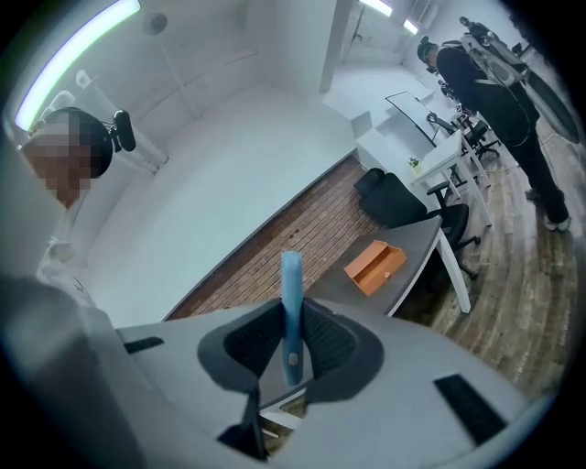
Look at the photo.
est. distance the orange box at pixel column 376, row 265 to the spot at column 298, row 183 (cm)	85.1
the orange box at pixel column 376, row 265 depth from viewpoint (cm)	60.2
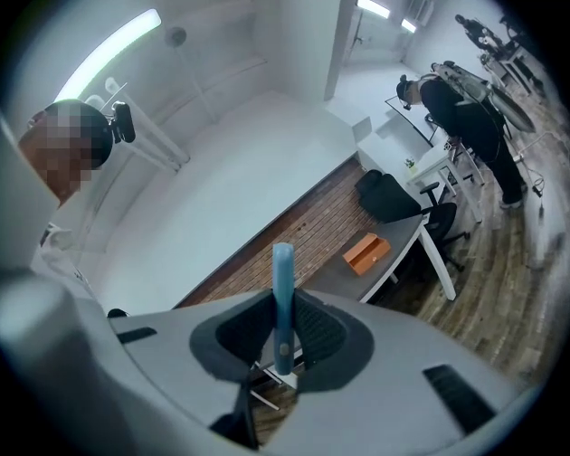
est. distance the thin blue stick at pixel column 282, row 284 to the spot at column 334, row 236 (cm)	135.3
the thin blue stick at pixel column 282, row 284 depth from viewpoint (cm)	9.8
